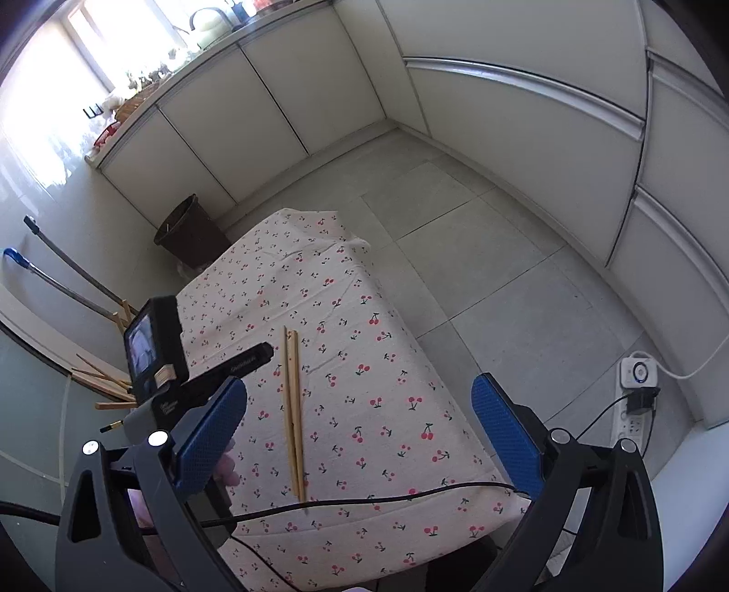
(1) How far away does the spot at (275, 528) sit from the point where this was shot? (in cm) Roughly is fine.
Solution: 24 centimetres
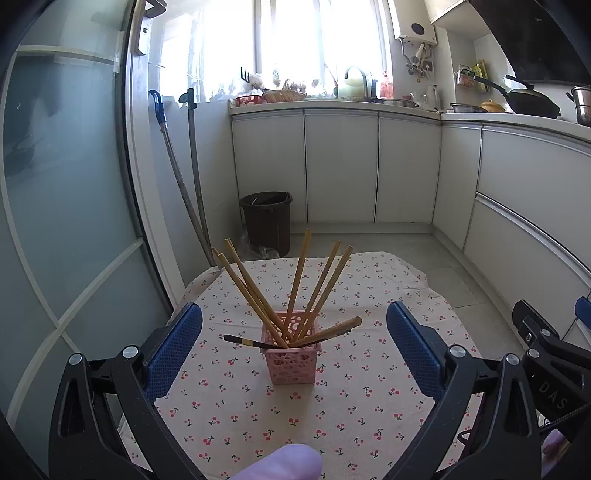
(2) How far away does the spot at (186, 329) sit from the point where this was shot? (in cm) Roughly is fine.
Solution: 9 centimetres
